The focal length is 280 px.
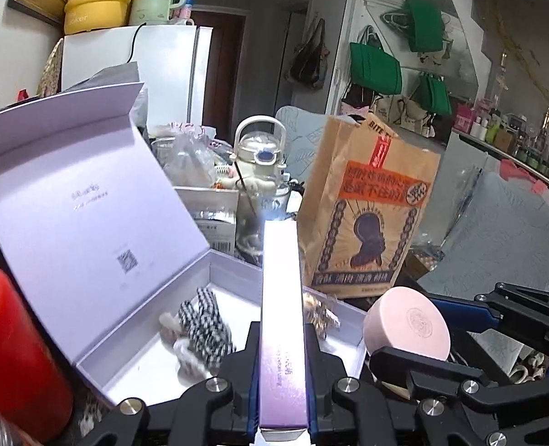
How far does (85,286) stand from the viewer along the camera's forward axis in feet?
0.700

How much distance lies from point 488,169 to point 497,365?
141.0 cm

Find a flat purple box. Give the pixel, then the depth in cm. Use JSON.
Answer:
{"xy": [282, 328], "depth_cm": 8.9}

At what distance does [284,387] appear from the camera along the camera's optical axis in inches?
2.87

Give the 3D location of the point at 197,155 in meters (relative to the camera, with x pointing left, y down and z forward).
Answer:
(0.128, -0.115, 0.452)

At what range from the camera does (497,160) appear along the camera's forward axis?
3.850 ft

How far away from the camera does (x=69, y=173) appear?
23.8cm

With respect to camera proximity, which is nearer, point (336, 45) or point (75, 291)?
point (75, 291)

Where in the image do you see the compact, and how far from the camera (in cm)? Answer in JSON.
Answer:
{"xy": [408, 323], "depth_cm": 11.9}

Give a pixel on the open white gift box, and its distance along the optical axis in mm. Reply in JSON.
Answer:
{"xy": [143, 360], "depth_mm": 249}

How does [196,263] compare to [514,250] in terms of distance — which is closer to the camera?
[196,263]

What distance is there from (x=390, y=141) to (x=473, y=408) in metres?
0.277

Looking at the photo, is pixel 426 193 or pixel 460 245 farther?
pixel 460 245

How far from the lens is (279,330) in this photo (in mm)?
88

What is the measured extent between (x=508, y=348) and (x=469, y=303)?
2.668ft

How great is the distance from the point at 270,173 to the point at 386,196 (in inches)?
9.22

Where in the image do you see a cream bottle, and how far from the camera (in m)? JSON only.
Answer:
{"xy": [258, 159], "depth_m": 0.482}

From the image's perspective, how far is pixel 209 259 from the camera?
1.161ft

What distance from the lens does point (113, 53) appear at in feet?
2.167

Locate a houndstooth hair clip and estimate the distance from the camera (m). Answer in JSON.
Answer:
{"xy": [208, 328], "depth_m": 0.241}

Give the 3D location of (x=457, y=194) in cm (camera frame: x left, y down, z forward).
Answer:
(-110.1, -20.7, 143.8)

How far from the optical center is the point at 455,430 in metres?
0.046
